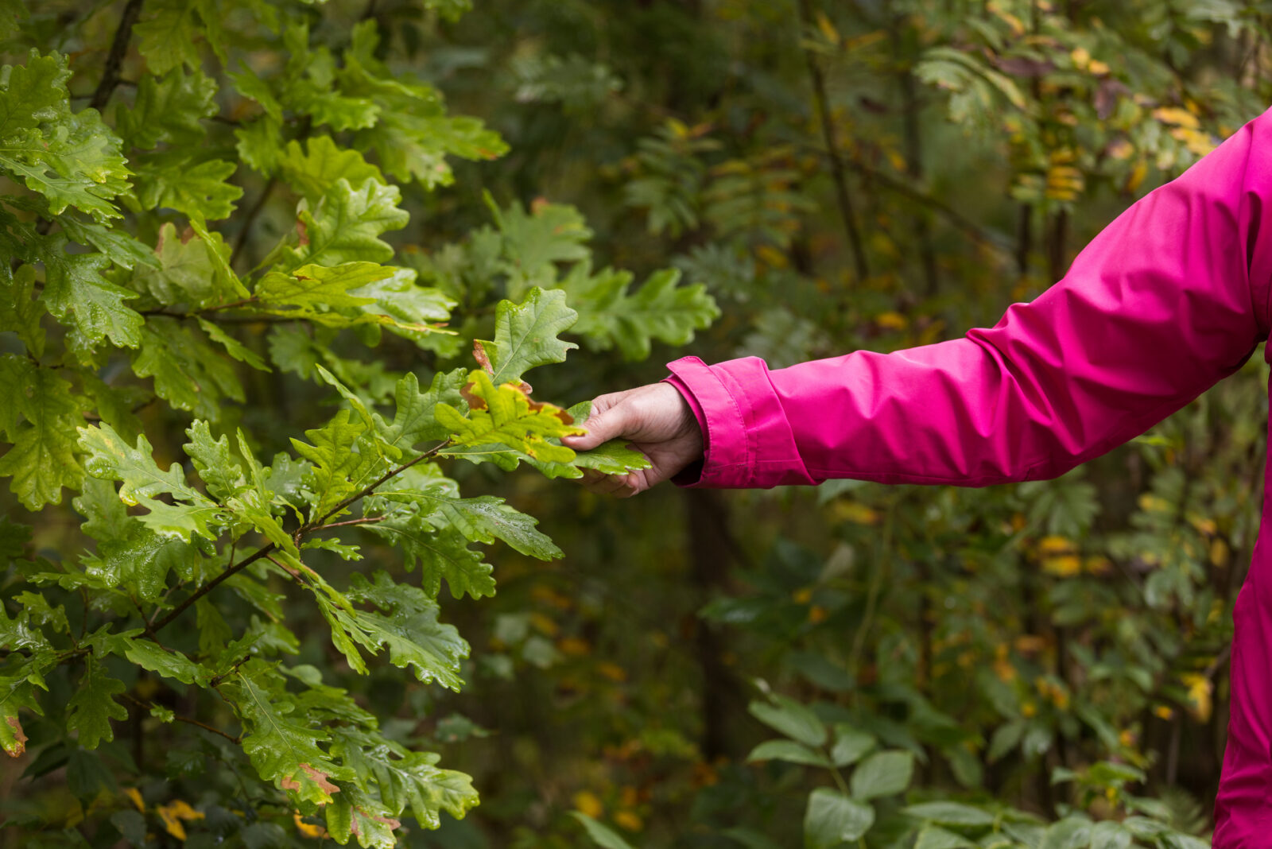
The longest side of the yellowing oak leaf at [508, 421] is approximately 12cm.
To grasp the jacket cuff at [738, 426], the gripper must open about 12cm.
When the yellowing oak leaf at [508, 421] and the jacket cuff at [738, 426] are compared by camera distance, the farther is the jacket cuff.
